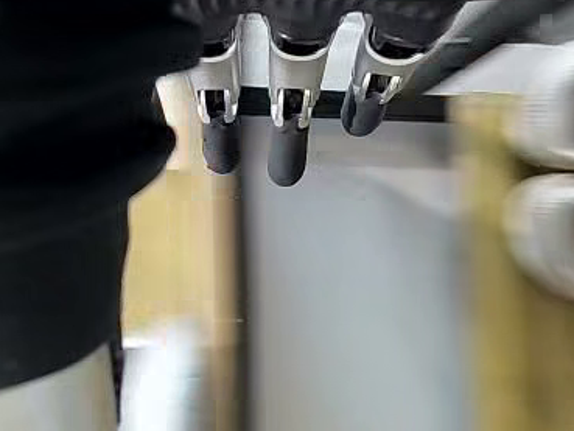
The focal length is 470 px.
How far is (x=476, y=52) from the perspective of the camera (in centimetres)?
31.5

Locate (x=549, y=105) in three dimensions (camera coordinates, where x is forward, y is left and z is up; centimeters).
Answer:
(36.6, -19.9, 8.4)

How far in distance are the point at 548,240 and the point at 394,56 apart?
312 mm

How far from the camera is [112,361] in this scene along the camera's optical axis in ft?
0.20

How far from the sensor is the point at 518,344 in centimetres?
47.3

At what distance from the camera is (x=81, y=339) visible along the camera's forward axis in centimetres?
5.6

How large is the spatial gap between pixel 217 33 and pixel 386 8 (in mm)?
35

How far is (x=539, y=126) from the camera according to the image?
0.37 m

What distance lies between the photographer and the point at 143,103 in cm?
5.3

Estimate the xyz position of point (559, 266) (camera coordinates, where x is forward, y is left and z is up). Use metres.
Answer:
(0.371, -0.205, -0.038)

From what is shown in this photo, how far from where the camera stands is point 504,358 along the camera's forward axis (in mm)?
477

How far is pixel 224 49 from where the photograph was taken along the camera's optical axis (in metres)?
0.12

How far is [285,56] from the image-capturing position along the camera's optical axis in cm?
12.1

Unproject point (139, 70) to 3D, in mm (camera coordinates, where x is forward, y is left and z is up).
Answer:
(49, 16, 16)
